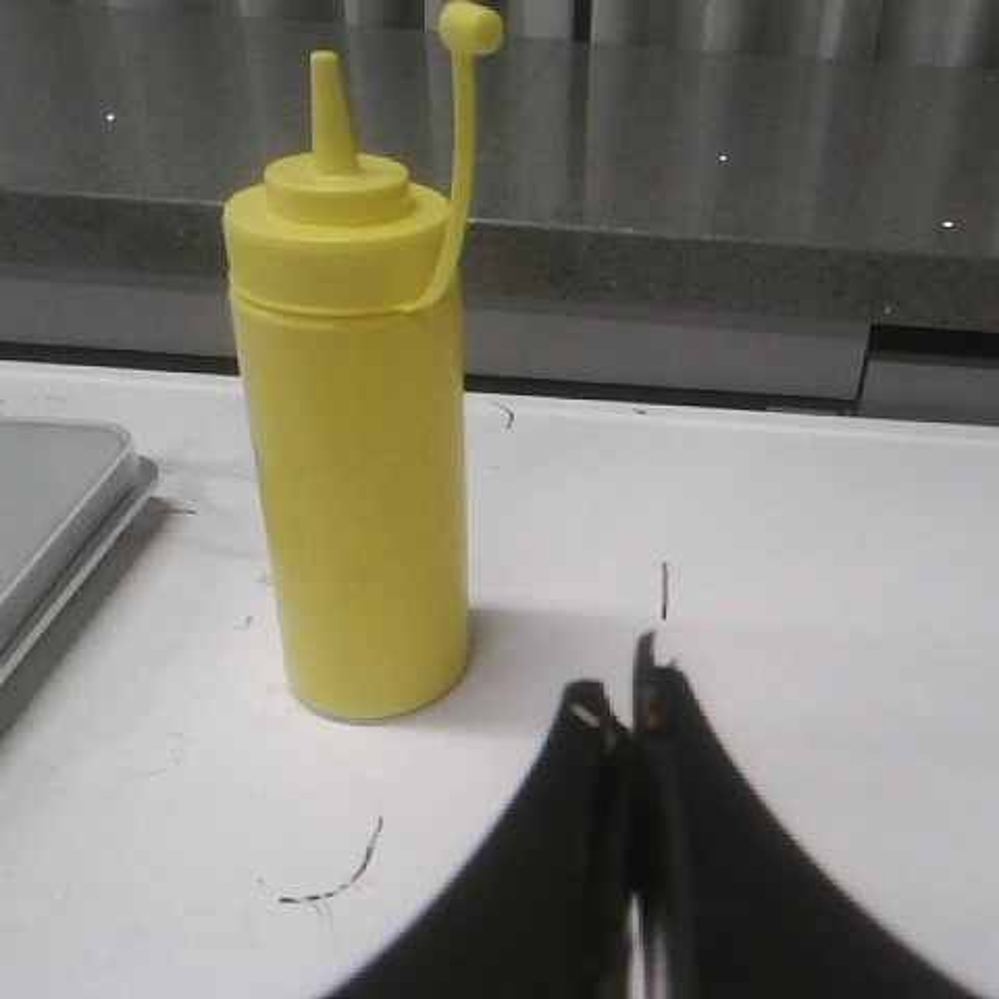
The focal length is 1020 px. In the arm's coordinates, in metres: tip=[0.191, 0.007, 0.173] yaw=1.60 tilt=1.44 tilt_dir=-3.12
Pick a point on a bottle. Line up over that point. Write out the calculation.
Bottle: at (340, 248)
Going straight down, the gripper lands: below the picture
Offset right in the picture ≈ -0.070 m
Offset up in the picture ≈ 0.164 m
Picture right, in the arm's axes = (cos(yaw), sin(yaw)) = (cos(1.60), sin(1.60)) = (-0.029, 1.000)
Picture up, in the arm's axes = (-sin(yaw), cos(yaw)) = (-1.000, -0.029)
Move = offset right · picture right + offset up · picture up = -0.070 · (-0.029, 1.000) + 0.164 · (-1.000, -0.029) = (-0.162, -0.075) m
Goal = tip + move = (0.191, 0.007) + (-0.162, -0.075) = (0.029, -0.068) m
Length of the move = √((-0.162)² + (-0.075)²) = 0.179 m
Lined up before moving (within 0.02 m)? 0.179 ≥ 0.02, so no
